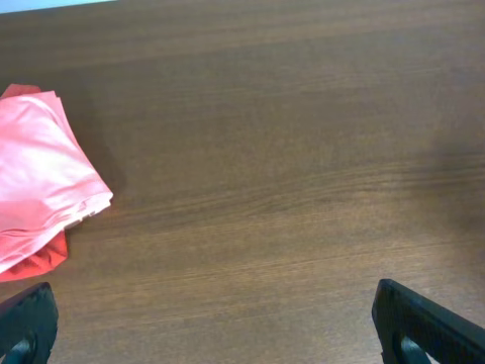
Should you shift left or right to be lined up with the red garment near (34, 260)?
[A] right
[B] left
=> [B] left
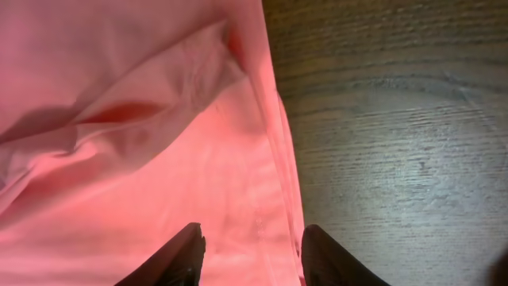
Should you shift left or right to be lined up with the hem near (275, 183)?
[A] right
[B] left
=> [A] right
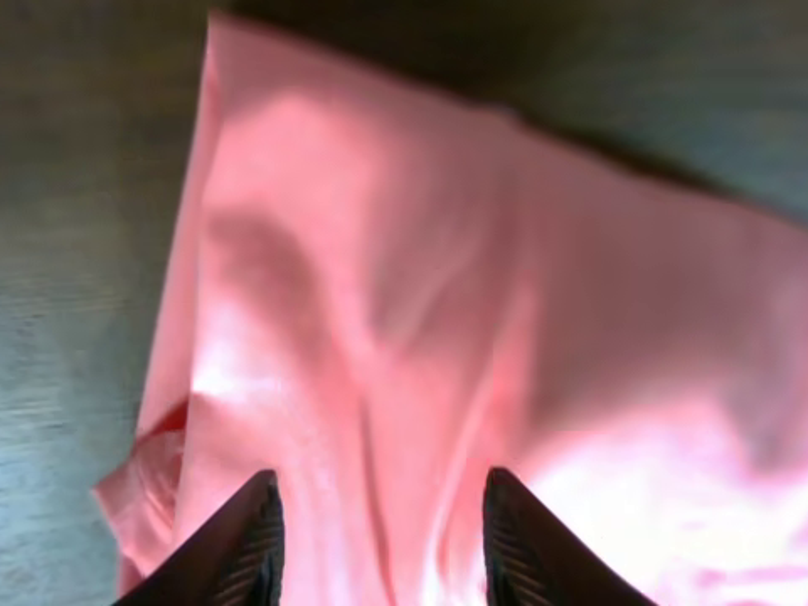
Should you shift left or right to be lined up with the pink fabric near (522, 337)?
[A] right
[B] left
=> [A] right
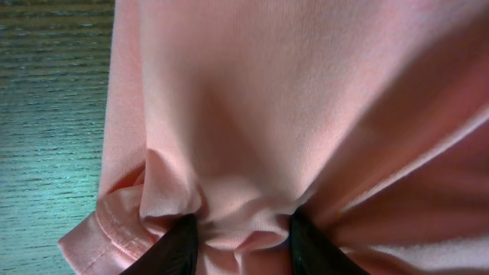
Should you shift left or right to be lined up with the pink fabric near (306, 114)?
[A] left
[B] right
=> [B] right
